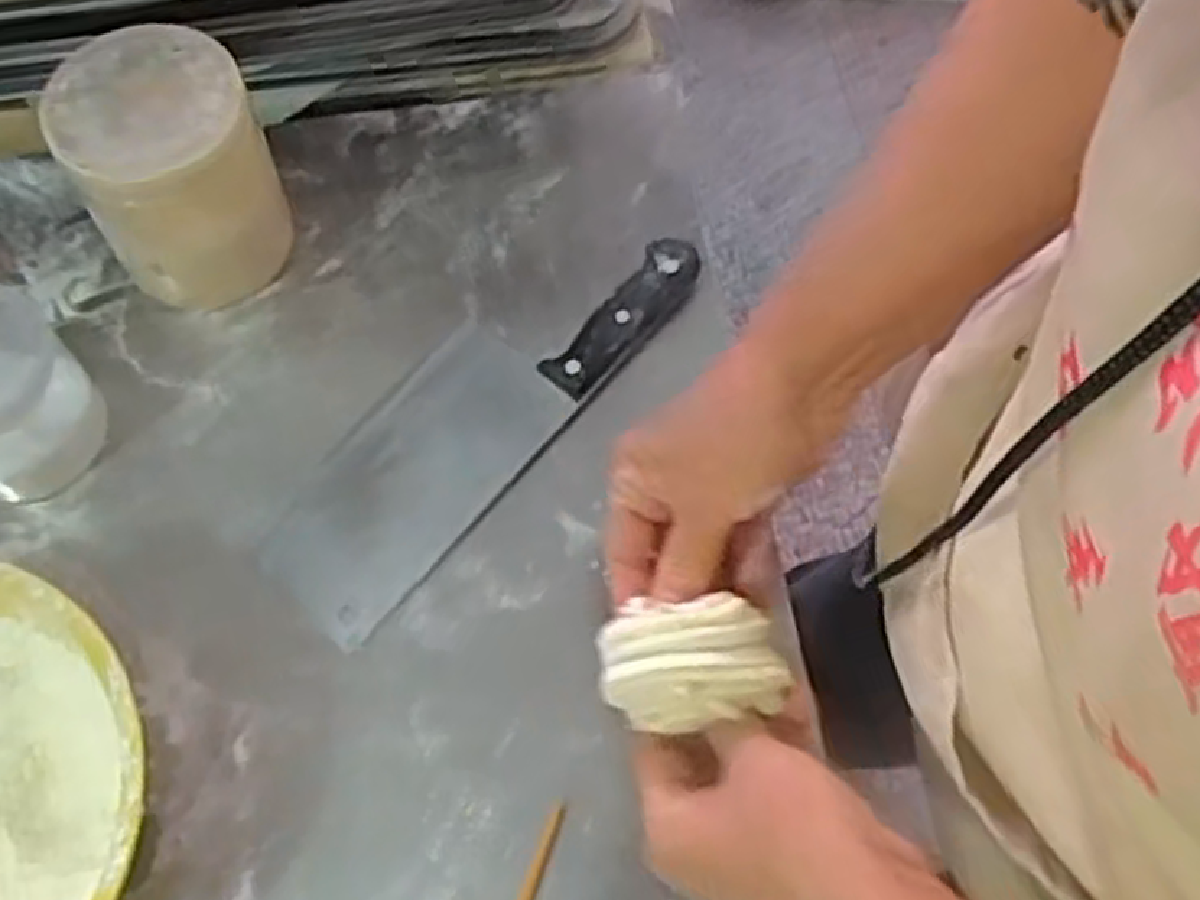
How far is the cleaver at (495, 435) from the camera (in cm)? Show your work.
Opposite edges: (676, 238), (311, 622)
Actual span ~ 28.0 cm
Span in pixels = sqrt((676 - 311)**2 + (622 - 238)**2) = 530 px
Focal length ~ 1140 px
Distance = focal length * actual span / span in pixels = 1140 * 28.0 / 530 = 60.2 cm
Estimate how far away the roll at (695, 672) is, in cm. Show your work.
Opposite edges: (599, 678), (795, 678)
Actual span ~ 7.8 cm
Span in pixels = 795 - 599 = 196 px
Distance = focal length * actual span / span in pixels = 1140 * 7.8 / 196 = 45.4 cm
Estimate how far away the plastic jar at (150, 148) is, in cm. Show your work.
Opposite edges: (116, 30), (227, 306)
Actual span ~ 15.8 cm
Span in pixels = sqrt((227 - 116)**2 + (306 - 30)**2) = 297 px
Distance = focal length * actual span / span in pixels = 1140 * 15.8 / 297 = 60.6 cm
